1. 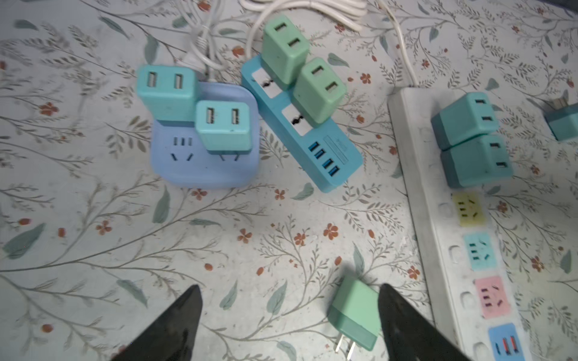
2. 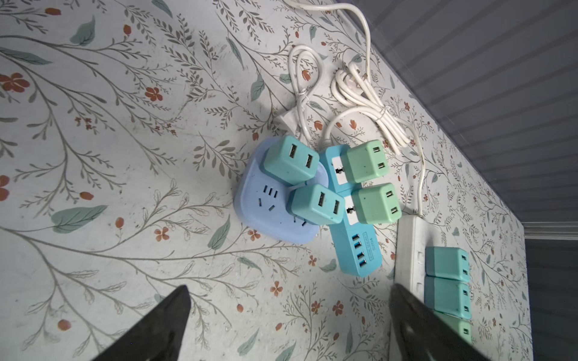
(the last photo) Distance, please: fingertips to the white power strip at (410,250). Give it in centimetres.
29 cm
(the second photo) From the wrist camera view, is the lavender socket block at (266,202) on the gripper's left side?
yes
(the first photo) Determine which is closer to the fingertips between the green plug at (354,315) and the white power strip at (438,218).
the green plug
